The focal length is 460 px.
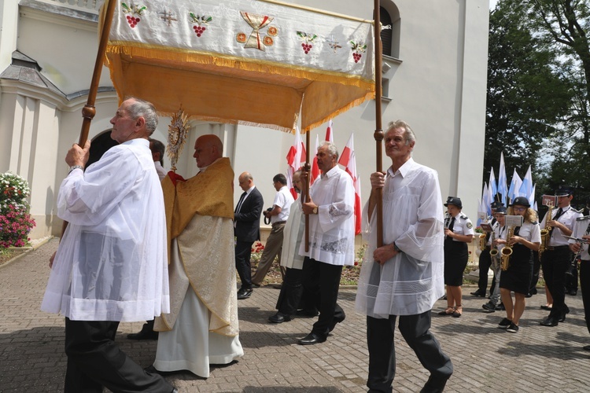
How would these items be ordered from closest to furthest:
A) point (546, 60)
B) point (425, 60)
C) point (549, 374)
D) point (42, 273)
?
point (549, 374) → point (42, 273) → point (425, 60) → point (546, 60)

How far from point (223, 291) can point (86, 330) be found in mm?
1490

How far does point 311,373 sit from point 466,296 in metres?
6.83

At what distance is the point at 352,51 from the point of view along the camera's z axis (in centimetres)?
400

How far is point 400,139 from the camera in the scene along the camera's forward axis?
3594 millimetres

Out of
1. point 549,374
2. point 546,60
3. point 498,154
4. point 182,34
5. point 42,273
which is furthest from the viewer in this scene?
point 498,154

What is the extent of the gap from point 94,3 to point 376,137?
506 inches

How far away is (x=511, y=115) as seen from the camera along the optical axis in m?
29.2

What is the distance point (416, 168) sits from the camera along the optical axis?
141 inches

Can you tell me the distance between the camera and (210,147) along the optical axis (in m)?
4.35

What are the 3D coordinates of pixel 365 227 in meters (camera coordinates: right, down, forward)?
(0.59, 0.26, 3.91)

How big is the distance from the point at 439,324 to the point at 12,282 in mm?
6651

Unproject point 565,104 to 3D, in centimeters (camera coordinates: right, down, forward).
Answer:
(1346, -460, 2308)

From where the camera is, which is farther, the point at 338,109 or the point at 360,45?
the point at 338,109

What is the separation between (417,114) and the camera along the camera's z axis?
15.4 m

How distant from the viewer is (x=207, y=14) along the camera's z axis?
11.8 feet

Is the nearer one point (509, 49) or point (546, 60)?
point (546, 60)

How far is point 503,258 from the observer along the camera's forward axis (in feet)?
21.7

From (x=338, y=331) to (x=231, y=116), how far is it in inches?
119

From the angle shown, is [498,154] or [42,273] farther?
[498,154]

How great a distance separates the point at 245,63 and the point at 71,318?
7.46 ft

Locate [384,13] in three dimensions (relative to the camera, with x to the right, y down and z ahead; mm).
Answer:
(3004, -6154, 15594)

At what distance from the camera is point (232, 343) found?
423 centimetres
